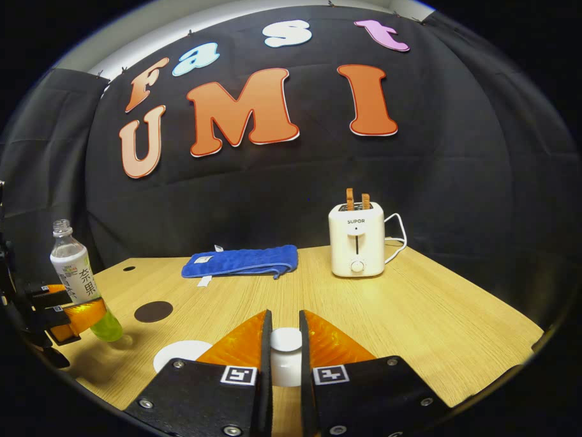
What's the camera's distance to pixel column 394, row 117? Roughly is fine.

~51 cm.

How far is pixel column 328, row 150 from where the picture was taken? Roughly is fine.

~59 cm.

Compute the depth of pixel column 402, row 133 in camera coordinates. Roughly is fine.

~52 cm.

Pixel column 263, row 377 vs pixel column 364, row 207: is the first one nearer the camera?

Yes.

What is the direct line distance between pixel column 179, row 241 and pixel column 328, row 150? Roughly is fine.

~66 cm.

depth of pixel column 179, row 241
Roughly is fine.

~71 cm.

